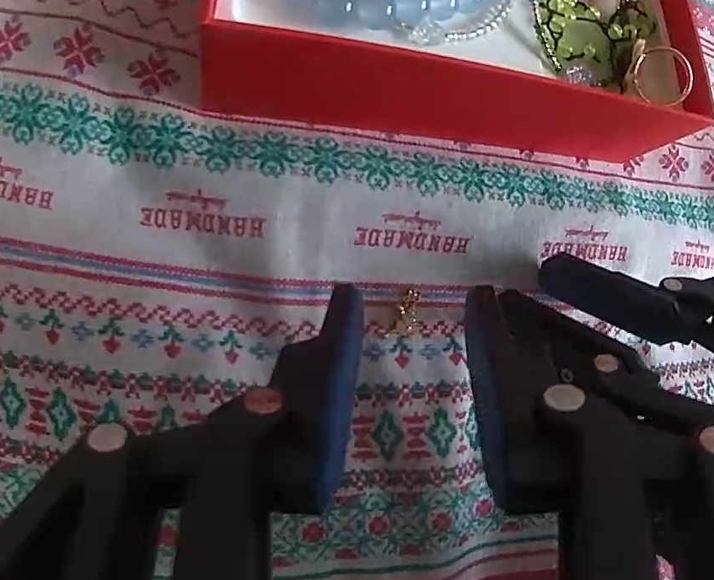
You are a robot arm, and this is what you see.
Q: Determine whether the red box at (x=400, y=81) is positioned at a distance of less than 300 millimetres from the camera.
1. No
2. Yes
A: 2
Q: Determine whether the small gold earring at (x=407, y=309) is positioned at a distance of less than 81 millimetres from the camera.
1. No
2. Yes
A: 1
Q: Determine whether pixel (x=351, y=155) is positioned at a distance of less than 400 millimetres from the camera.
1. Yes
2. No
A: 1
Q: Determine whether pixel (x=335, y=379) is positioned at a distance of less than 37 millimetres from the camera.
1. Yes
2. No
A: 2
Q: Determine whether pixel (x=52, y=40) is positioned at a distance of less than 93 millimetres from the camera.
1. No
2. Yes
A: 1
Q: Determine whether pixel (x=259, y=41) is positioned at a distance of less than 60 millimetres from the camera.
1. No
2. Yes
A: 1
